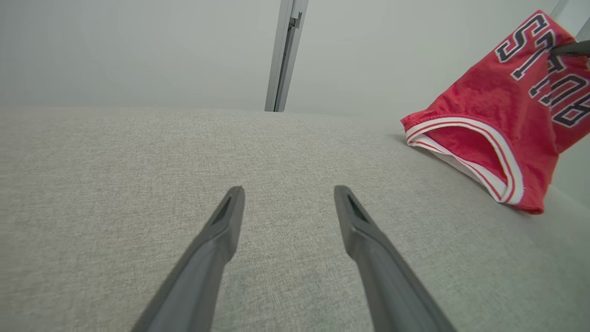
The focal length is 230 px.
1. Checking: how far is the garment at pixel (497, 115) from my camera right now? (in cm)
Looks like 29.3 centimeters.
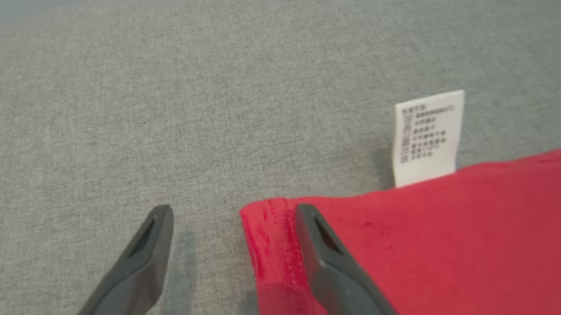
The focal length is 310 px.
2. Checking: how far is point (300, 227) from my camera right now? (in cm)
Looks like 9.9 centimeters.
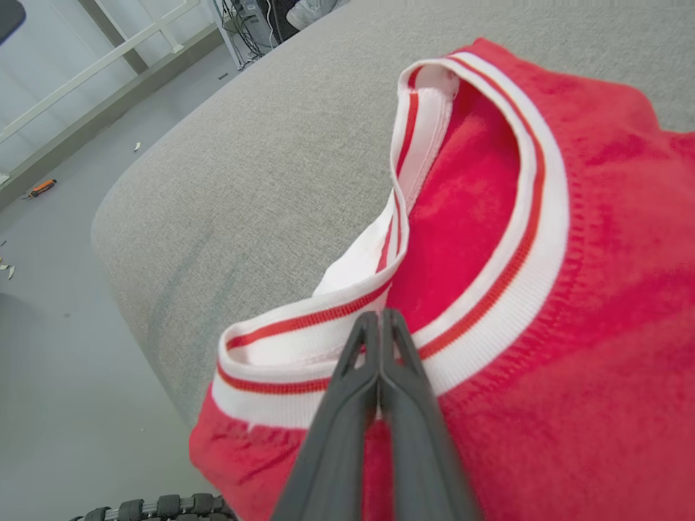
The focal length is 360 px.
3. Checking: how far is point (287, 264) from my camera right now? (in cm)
Looks like 18.9 centimeters.
